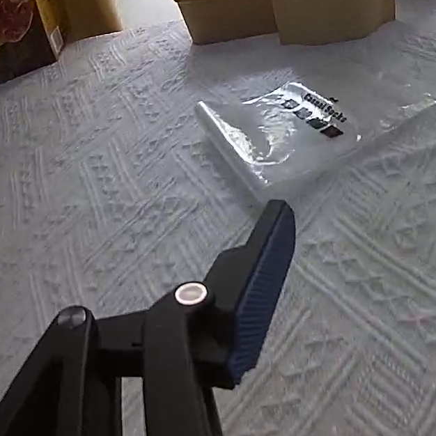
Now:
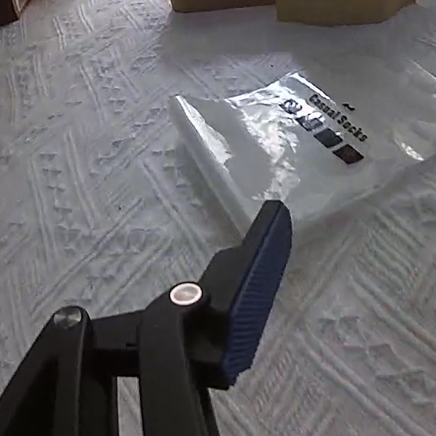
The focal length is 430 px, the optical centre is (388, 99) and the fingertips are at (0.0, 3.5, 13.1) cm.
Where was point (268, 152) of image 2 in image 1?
[271, 136]
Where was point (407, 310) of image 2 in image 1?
[371, 235]
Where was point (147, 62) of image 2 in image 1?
[174, 84]
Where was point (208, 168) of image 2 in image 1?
[227, 151]
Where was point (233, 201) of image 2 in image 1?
[247, 171]
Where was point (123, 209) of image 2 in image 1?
[160, 185]
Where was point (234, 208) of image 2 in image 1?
[248, 175]
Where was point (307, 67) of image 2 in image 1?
[303, 75]
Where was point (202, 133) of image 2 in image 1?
[221, 128]
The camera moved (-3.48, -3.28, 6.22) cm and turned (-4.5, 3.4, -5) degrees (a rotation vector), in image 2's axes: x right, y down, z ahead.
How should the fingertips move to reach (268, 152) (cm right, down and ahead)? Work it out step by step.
Match in image 1: (271, 136)
Lens distortion: small
Without the rotation = (271, 136) rotated by (4.5, -3.4, 5) degrees = (242, 91)
Disparity in y = 91 − 152 = -61 px
Pixels from centre = 91 − 99 = -8 px
Depth = (focal length × move down − pixels from centre × move ahead) ÷ disparity = (430 × (-3.28) − (-8) × 6.22) ÷ (-61) = (-1410.4 − (-49.76)) ÷ (-61) = -1360.64 ÷ (-61) = 22.3 cm
Right of the camera ≈ -6.5 cm
Down from the camera ≈ 2.9 cm
Offset = (right, down, depth) − fingertips = (-6.5, 2.9, 22.3) − (0.0, 3.5, 13.1) = (-6.5, -0.6, 9.2) cm
Between the fingers? no
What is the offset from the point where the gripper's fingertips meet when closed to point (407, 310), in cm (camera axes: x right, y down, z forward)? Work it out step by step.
Match in image 1: (371, 235)
Lens distortion: too large to triangulate
Depth ≈ 15.8 cm
Right of the camera ≈ 0.7 cm
Down from the camera ≈ 8.5 cm
Offset = (right, down, depth) − fingertips = (0.7, 8.5, 15.8) − (0.0, 3.5, 13.1) = (0.7, 5.0, 2.7) cm
Between the fingers? no
